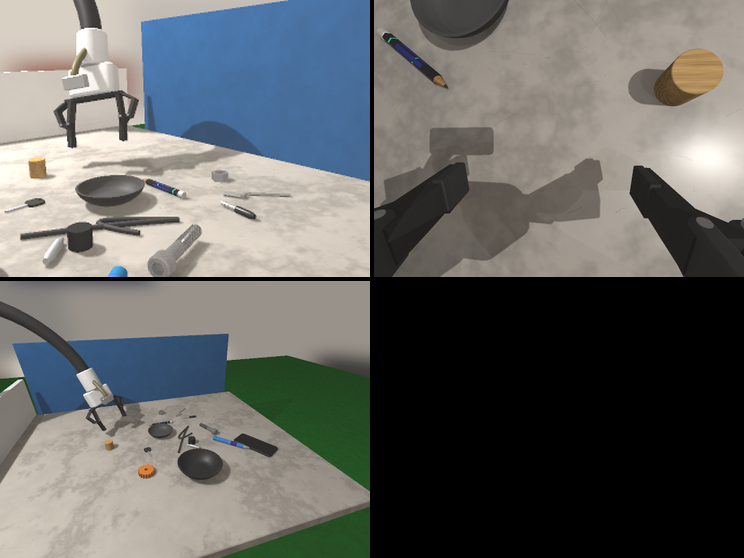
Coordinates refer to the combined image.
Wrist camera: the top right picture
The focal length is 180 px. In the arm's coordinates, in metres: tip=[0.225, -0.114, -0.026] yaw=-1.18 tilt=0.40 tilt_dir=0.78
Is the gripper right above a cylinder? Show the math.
Cylinder: pixel (688, 77)
Where the gripper would land: (561, 169)
Error right in the image: about 0.085 m
Error up in the image: about 0.064 m
Image right, in the arm's axes = (cos(yaw), sin(yaw)) = (cos(-1.18), sin(-1.18)) = (0.381, -0.925)
Image up, in the arm's axes = (-sin(yaw), cos(yaw)) = (0.925, 0.381)
Move = error right * image right + error up * image up = 0.085 * (0.381, -0.925) + 0.064 * (0.925, 0.381) = (0.092, -0.054) m
New position = tip + move = (0.225, -0.114) + (0.092, -0.054) = (0.317, -0.168) m
Distance to move = sqrt(0.092^2 + (-0.054)^2) = 0.107 m
Lined up (within 0.02 m)? 0.107 >= 0.02, so no
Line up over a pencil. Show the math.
Pencil: pixel (411, 57)
Where the gripper would land: (561, 169)
Error right in the image: about -0.151 m
Error up in the image: about 0.106 m
Image right, in the arm's axes = (cos(yaw), sin(yaw)) = (cos(-1.18), sin(-1.18)) = (0.381, -0.925)
Image up, in the arm's axes = (-sin(yaw), cos(yaw)) = (0.925, 0.381)
Move = error right * image right + error up * image up = -0.151 * (0.381, -0.925) + 0.106 * (0.925, 0.381) = (0.041, 0.180) m
New position = tip + move = (0.225, -0.114) + (0.041, 0.180) = (0.266, 0.066) m
Distance to move = sqrt(0.041^2 + 0.180^2) = 0.185 m
Lined up before the move (within 0.02 m)? 0.185 >= 0.02, so no
